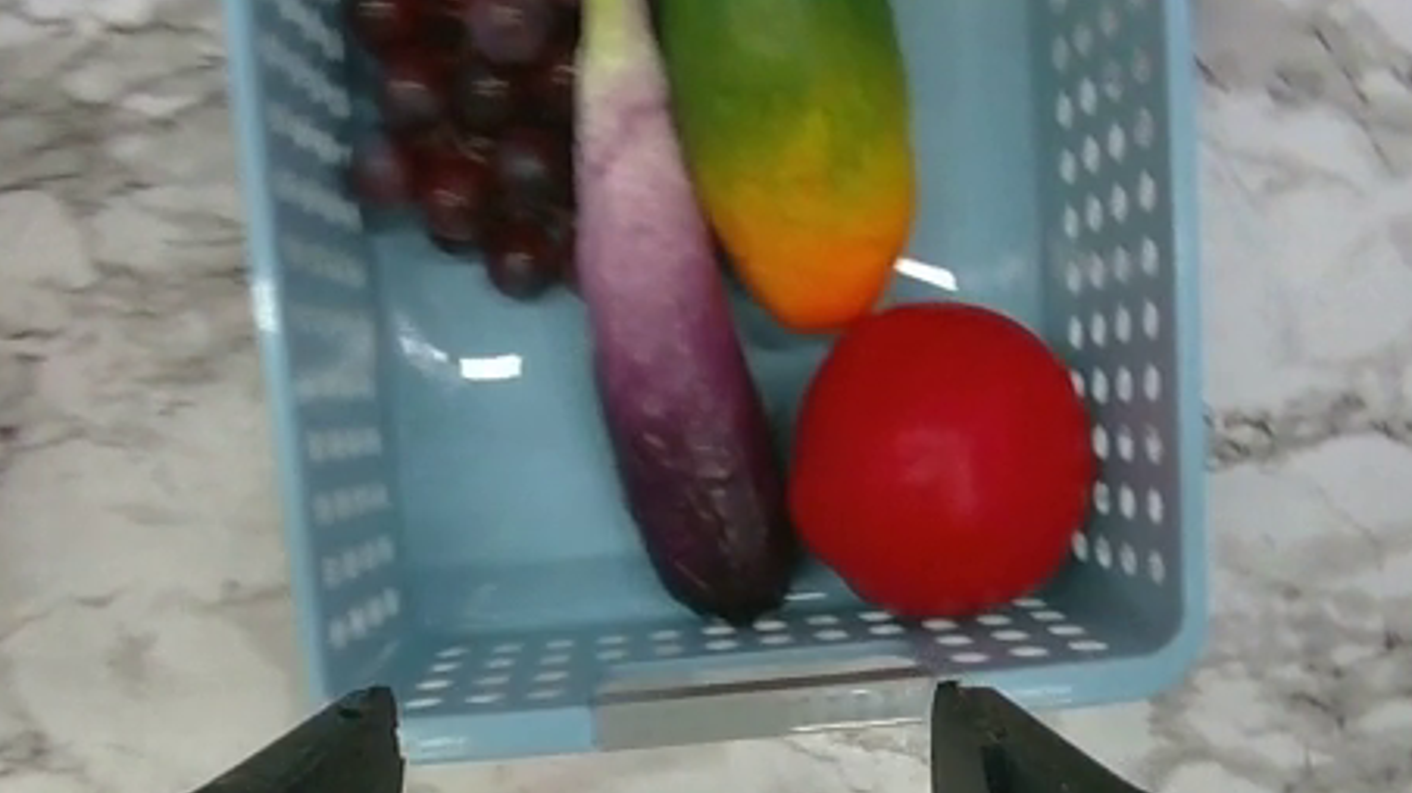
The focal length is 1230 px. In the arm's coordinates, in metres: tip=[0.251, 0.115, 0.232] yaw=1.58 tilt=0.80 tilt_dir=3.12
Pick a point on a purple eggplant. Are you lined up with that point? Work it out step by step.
Purple eggplant: at (679, 394)
Spot straight below the gripper: (681, 589)
Gap right in the image ≈ 0.001 m
Gap up in the image ≈ 0.051 m
Image right, in the arm's axes = (cos(yaw), sin(yaw)) = (cos(1.58), sin(1.58)) = (-0.009, 1.000)
Image up, in the arm's axes = (-sin(yaw), cos(yaw)) = (-1.000, -0.009)
Move = gap right × image right + gap up × image up = 0.001 × (-0.009, 1.000) + 0.051 × (-1.000, -0.009) = (-0.051, 0.001) m
Target = tip + move = (0.251, 0.115) + (-0.051, 0.001) = (0.200, 0.116) m
Length of the move = √((-0.051)² + 0.001²) = 0.051 m
Lined up (within 0.02 m)? 0.051 ≥ 0.02, so no
